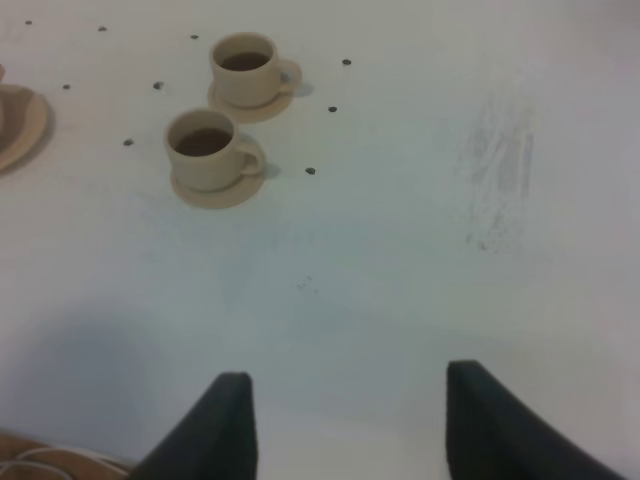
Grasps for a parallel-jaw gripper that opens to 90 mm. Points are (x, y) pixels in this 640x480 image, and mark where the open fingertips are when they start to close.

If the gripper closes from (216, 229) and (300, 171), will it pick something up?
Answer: No

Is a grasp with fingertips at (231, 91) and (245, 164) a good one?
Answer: No

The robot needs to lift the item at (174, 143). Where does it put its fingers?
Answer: [[160, 177], [268, 150]]

